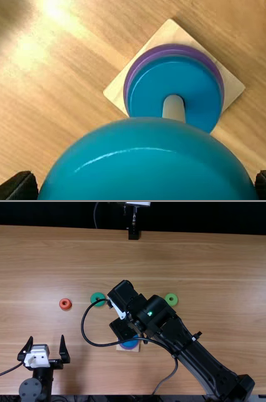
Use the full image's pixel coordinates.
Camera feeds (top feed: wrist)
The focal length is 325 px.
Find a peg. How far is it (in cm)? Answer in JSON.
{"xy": [174, 108], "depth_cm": 20.3}
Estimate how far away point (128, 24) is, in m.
0.276
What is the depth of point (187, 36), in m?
0.255
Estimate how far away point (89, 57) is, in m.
0.283
